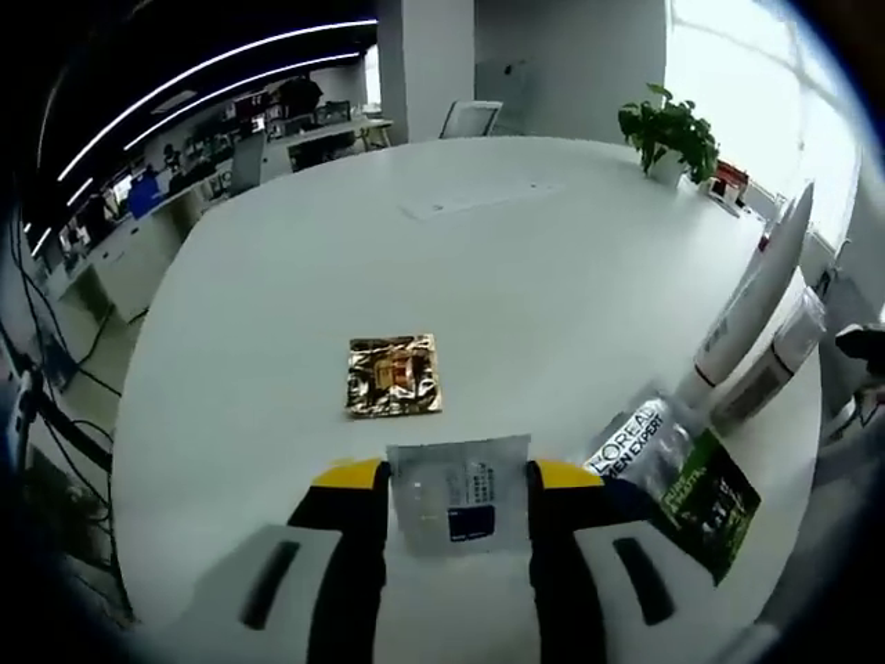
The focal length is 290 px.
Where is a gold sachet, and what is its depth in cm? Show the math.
Location: (394, 375)
Endpoints: (348, 380), (436, 373)
Apparent span = sqrt((436 - 348)**2 + (380 - 373)**2) = 88 px
Real span ~ 6.3 cm
Depth = focal length * real span / apparent span = 290 * 6.3 / 88 = 20.8 cm
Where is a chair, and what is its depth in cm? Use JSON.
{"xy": [470, 118], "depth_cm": 94.6}
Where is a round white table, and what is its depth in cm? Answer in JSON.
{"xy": [526, 263], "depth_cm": 28.8}
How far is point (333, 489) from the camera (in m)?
0.08
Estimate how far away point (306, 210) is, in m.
0.43
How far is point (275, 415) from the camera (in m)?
0.17
